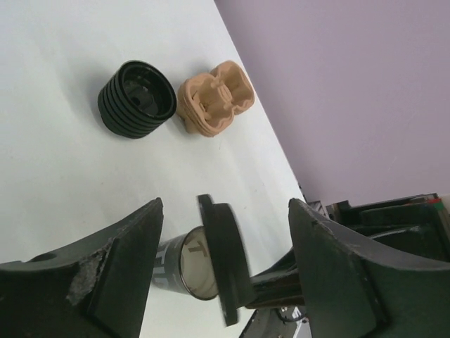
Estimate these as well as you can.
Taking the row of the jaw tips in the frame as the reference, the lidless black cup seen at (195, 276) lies below it.
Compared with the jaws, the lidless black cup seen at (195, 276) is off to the left.
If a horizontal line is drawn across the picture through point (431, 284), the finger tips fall above it.
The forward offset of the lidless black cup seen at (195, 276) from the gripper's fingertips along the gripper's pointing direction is 5.2 cm.
